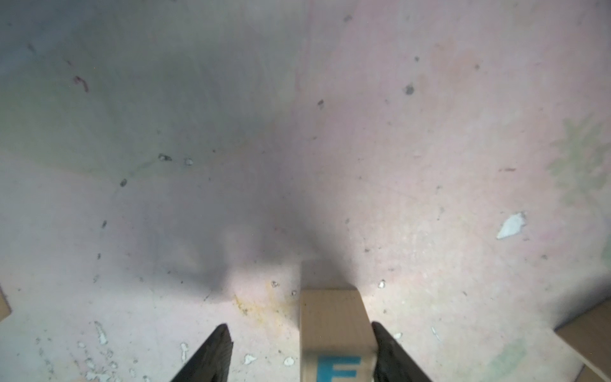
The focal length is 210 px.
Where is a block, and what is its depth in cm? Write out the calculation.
Position in the image: (338, 344)
Opposite edges: (300, 336), (374, 335)
Size in the image = √((374 − 300)² + (336 − 335)²) = 74 px
True size ≈ 2.8 cm
Depth = focal length × true size ÷ size in the image = 210 × 2.8 ÷ 74 = 7.9 cm
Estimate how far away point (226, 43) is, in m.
0.067
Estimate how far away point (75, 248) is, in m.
0.095
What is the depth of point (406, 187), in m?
0.083
